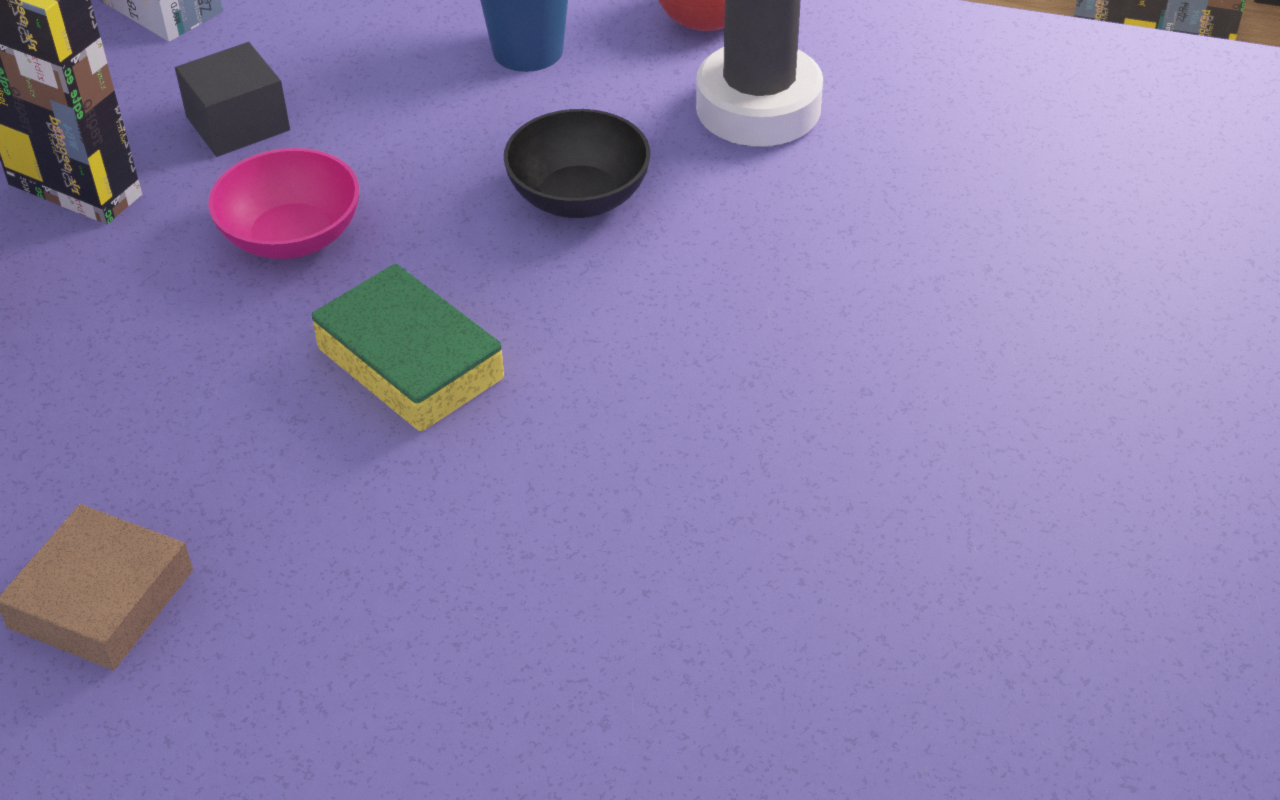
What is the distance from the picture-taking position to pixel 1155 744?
1.00m

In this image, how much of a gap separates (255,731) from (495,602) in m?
0.16

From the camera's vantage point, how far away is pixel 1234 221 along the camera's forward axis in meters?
1.31

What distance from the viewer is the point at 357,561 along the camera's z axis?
110.0 cm

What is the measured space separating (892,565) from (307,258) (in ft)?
1.56

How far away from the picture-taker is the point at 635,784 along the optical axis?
38.99 inches

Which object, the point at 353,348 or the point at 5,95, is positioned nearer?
the point at 353,348

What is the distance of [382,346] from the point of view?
46.53 inches

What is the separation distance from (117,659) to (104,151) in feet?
1.34

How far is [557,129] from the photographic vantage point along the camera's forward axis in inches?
53.10

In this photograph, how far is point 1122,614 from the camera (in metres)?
1.07

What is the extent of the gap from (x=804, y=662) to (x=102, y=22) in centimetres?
83.2

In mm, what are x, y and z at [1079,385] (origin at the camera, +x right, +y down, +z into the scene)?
(286, -9, 1195)

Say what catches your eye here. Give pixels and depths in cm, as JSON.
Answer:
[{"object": "bowl", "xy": [285, 202], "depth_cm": 132.6}]

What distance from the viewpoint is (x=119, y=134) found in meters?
1.29

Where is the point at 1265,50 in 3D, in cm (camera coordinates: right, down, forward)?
(49.3, -27.5, 144.9)

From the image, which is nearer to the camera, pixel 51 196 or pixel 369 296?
pixel 369 296
